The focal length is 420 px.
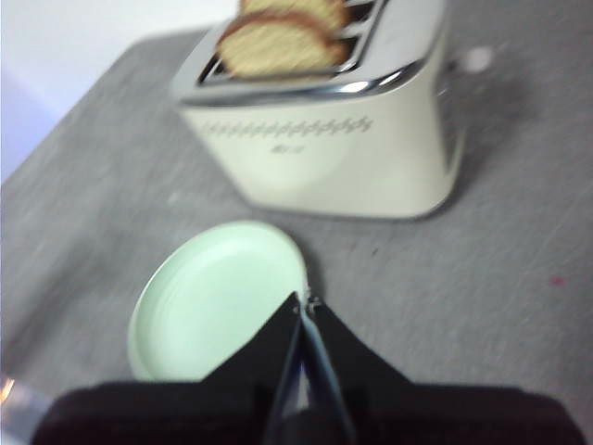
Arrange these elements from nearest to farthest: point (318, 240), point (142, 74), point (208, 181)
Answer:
point (318, 240) → point (208, 181) → point (142, 74)

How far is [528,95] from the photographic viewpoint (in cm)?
47.5

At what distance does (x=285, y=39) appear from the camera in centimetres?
33.3

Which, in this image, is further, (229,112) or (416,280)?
(416,280)

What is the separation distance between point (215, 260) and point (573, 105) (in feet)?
1.40

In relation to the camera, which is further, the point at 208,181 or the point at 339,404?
the point at 208,181

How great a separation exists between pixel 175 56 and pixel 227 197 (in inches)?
19.13

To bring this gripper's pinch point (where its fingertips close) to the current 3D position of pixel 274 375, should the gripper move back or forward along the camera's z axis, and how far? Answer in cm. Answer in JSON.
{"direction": "back", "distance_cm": 5.2}

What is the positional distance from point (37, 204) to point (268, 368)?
0.78 meters

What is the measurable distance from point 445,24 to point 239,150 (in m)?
0.21

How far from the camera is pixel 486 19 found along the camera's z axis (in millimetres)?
580

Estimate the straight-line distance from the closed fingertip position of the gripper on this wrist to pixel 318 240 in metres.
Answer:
0.33

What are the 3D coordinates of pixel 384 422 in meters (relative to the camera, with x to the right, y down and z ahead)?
(0.010, 0.026, 0.053)

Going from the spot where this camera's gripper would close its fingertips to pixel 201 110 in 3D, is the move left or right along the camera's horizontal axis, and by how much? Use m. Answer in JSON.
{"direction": "left", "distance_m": 0.093}

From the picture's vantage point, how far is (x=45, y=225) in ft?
2.19

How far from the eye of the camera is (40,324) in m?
0.54

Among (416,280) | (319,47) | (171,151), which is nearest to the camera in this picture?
(319,47)

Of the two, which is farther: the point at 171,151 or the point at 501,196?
the point at 171,151

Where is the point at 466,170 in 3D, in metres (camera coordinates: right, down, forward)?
(0.172, -0.054, 0.445)

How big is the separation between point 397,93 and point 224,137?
17.6cm

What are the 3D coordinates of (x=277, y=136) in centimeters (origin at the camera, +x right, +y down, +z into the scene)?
(-2.3, -7.5, 36.8)

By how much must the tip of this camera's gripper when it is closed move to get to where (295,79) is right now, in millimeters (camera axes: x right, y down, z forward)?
(-7, -138, 197)

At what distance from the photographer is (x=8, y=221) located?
0.72 metres

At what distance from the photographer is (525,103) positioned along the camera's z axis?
46.8 centimetres

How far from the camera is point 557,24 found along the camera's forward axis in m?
0.53

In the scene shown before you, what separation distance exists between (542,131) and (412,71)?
0.735ft

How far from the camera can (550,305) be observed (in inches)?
13.27
